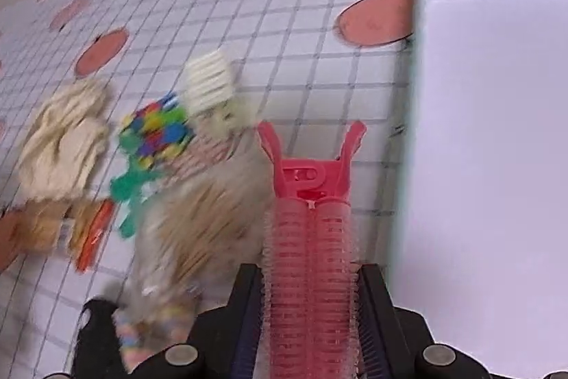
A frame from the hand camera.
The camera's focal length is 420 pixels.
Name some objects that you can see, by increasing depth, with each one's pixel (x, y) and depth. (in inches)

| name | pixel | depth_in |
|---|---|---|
| bag of wooden sticks | [193, 236] | 8.1 |
| white plastic comb | [207, 80] | 9.7 |
| green plastic toy | [125, 189] | 10.4 |
| beige cloth | [68, 134] | 11.5 |

